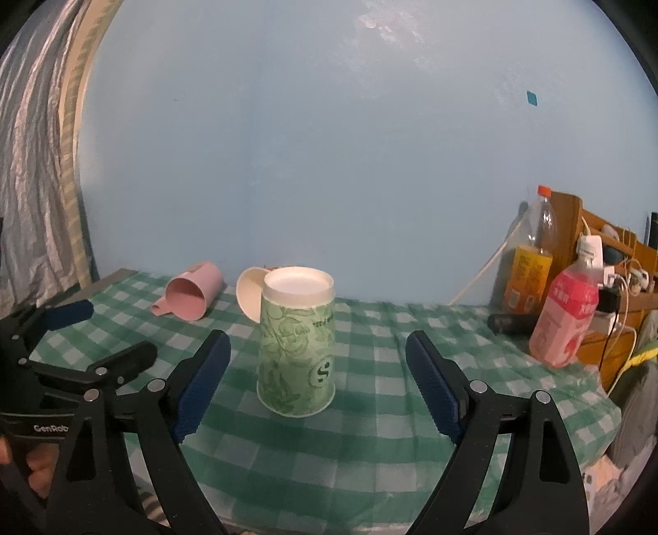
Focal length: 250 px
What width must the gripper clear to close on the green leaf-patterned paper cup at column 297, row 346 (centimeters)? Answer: 6.6 cm
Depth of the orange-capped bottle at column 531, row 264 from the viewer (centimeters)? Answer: 33.9 cm
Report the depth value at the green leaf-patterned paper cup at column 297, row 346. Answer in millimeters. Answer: 194 mm
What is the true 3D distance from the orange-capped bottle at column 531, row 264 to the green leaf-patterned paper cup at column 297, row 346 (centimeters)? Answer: 43.2 cm
